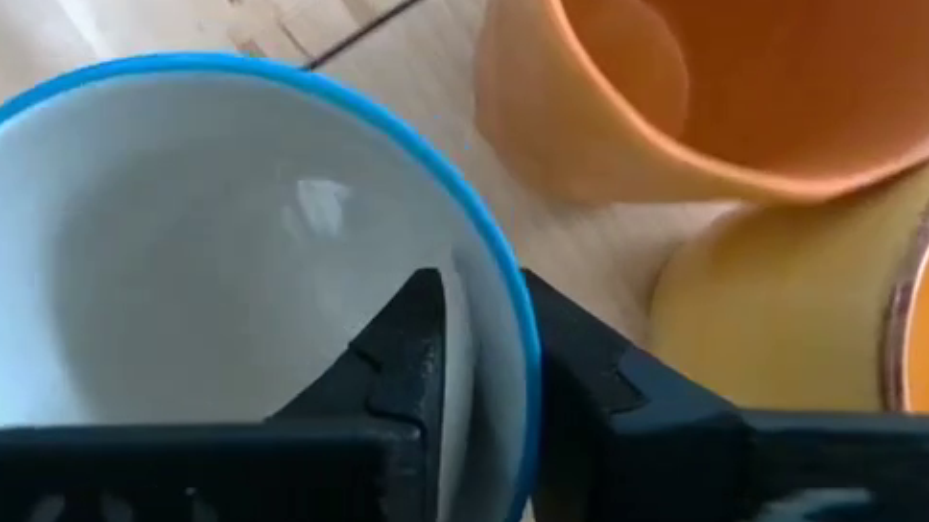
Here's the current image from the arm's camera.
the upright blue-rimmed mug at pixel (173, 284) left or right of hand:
Left.
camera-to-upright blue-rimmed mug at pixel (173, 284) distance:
0.11 m.
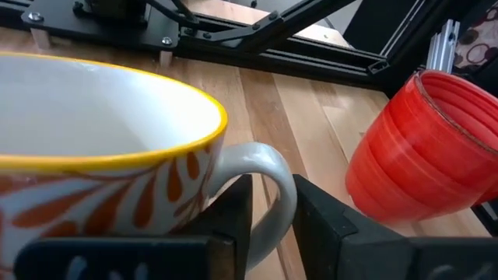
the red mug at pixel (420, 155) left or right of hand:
Right.
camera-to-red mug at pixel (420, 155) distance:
0.15 m.
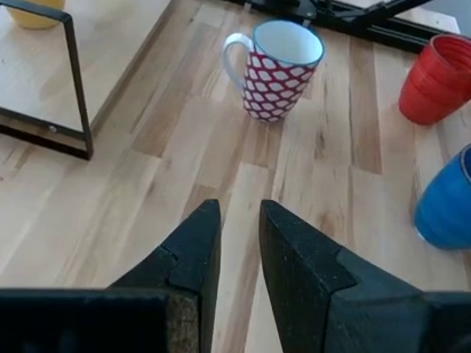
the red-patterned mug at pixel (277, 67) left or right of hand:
Right.
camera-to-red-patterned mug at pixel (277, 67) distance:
0.41 m.
